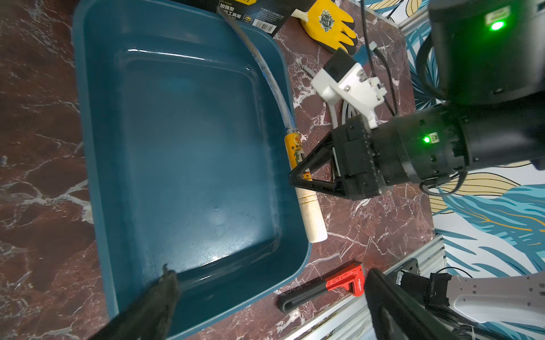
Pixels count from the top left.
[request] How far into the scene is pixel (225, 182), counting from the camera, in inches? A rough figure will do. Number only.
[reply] 12
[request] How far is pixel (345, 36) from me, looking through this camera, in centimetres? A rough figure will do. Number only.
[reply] 47
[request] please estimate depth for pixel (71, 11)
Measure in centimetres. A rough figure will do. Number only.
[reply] 23
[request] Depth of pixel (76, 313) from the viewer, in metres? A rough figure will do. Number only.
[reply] 0.21
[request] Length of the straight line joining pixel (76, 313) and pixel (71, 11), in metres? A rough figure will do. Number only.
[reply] 0.33
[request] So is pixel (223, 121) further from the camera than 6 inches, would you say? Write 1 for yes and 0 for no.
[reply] 1
